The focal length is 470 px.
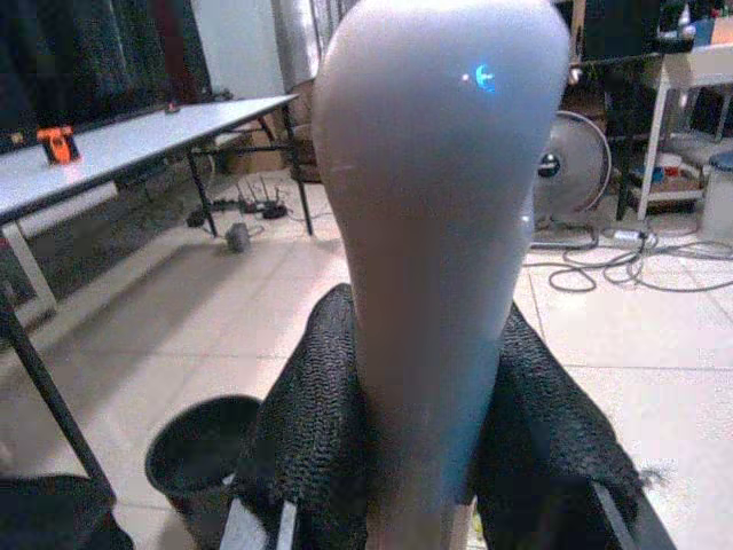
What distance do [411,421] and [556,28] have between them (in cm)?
5.6

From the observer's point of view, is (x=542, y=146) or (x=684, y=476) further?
(x=684, y=476)

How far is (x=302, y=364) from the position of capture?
0.216 feet

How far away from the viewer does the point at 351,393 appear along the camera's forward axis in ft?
0.206

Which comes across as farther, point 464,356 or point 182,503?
point 182,503

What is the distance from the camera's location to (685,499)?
0.881m

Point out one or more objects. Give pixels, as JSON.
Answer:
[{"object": "broom handle", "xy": [441, 229]}]

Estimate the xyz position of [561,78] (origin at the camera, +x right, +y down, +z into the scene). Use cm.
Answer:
(2.7, -2.7, 6.4)

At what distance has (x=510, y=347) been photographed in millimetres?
70

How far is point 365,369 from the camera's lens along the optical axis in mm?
61

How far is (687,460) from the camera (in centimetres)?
94.6

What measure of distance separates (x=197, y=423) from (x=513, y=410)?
37.67 inches

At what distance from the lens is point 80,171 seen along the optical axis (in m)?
1.039

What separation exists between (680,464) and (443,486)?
3.686 ft

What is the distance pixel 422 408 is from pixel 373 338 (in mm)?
11

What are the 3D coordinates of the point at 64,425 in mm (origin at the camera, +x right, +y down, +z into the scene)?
(-617, 302, 946)

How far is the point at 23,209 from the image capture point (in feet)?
2.679
